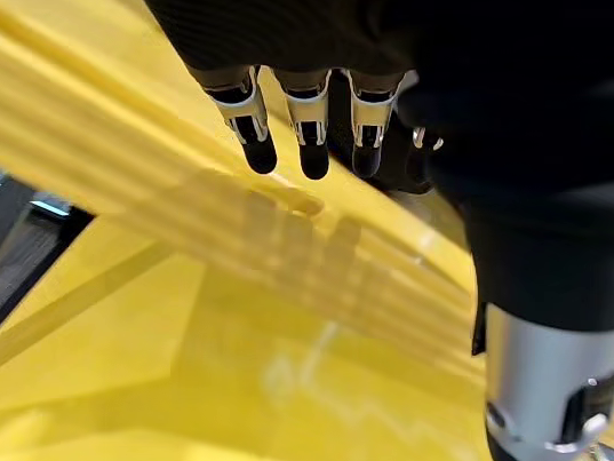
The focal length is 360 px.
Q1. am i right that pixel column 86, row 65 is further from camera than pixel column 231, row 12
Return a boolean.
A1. True

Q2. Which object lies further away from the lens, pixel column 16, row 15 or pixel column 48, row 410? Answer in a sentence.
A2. Of pixel column 16, row 15 and pixel column 48, row 410, the one sitting further away is pixel column 48, row 410.

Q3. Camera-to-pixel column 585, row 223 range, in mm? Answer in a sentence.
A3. In camera coordinates, pixel column 585, row 223 has a depth of 48 mm.

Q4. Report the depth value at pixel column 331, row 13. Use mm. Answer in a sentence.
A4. The distance between the lens and pixel column 331, row 13 is 67 mm.

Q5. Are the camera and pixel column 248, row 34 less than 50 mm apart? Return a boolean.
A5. False

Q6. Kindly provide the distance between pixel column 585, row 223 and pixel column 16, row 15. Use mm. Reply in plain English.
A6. Straight-line distance, pixel column 585, row 223 to pixel column 16, row 15: 174 mm.

